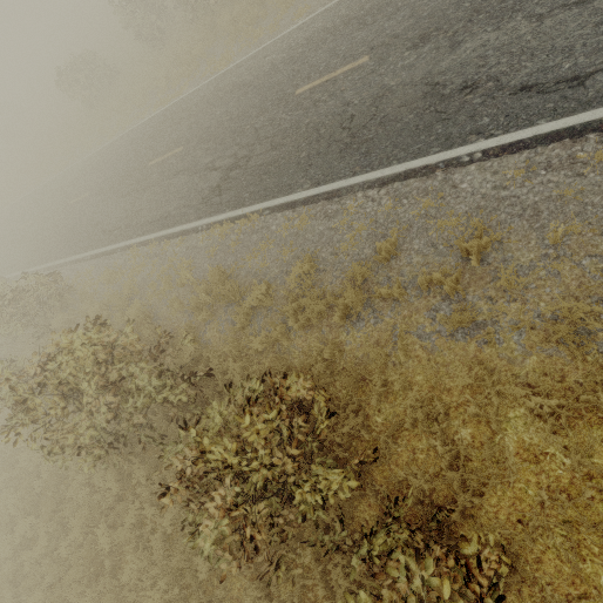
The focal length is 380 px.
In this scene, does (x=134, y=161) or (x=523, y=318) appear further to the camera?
(x=134, y=161)

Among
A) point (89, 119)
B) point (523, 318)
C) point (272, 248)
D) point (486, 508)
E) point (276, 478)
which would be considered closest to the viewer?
point (276, 478)

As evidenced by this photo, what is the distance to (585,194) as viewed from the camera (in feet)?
18.7

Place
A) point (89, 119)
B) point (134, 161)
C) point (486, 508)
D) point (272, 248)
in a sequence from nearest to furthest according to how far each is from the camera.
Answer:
point (486, 508) < point (272, 248) < point (134, 161) < point (89, 119)

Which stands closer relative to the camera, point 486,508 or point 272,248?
point 486,508

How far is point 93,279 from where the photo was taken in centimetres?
1444

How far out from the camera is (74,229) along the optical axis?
17397mm

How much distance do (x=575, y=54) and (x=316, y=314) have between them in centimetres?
603

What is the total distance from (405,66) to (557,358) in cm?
702

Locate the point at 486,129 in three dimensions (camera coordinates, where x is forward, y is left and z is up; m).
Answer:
(6.89, -3.25, 3.03)

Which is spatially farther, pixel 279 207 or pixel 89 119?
pixel 89 119

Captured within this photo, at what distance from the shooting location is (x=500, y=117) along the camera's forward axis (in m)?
6.81

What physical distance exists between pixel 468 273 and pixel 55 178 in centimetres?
2627

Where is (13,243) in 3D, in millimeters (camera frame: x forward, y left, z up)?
(23020, 18250, 3650)

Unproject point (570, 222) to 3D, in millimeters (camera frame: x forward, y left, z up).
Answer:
(5667, -3890, 1140)

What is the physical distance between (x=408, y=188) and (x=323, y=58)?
18.9 ft

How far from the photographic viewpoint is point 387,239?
7343mm

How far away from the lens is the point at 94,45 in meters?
34.1

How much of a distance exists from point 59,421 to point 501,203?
9001mm

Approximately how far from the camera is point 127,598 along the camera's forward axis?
699 cm

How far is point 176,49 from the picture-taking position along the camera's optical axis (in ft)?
61.3

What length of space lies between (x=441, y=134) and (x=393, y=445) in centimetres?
577

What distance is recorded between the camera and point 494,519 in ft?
16.0
